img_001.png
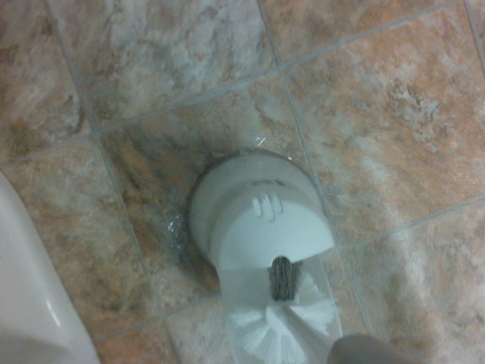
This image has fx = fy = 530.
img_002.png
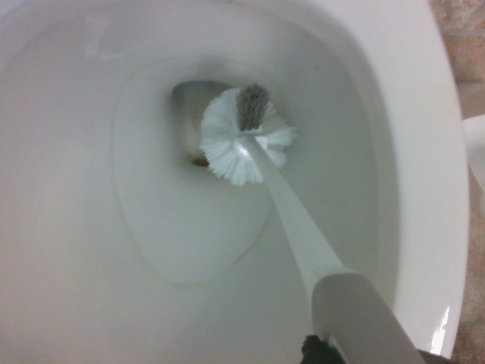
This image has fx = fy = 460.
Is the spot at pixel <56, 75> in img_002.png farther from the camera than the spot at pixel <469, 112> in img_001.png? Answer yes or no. No
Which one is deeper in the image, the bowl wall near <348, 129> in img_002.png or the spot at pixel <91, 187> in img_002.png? The spot at pixel <91, 187> in img_002.png
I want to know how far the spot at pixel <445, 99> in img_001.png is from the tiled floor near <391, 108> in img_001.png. About 5.0 centimeters
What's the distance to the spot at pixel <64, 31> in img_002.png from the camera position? About 32.8 centimeters
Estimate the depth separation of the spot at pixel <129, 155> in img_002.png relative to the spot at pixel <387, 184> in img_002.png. About 17.2 centimeters
